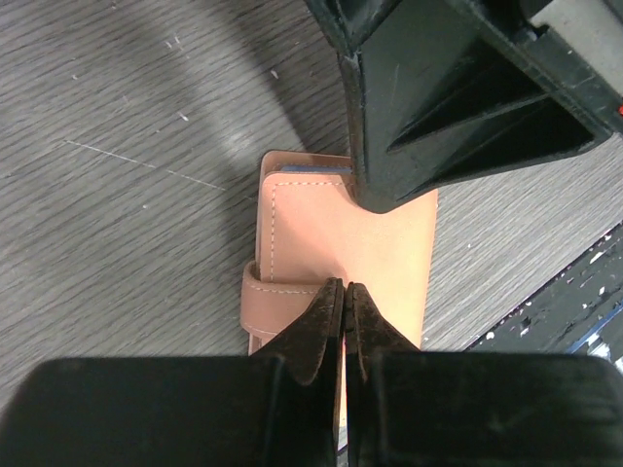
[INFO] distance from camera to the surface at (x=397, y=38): 83 mm.
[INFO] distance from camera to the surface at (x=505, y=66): 90 mm.
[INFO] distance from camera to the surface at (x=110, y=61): 133 mm.
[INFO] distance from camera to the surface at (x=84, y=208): 142 mm.
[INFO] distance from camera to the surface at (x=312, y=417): 51 mm.
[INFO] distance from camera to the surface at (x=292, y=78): 152 mm.
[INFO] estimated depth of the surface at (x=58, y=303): 148 mm.
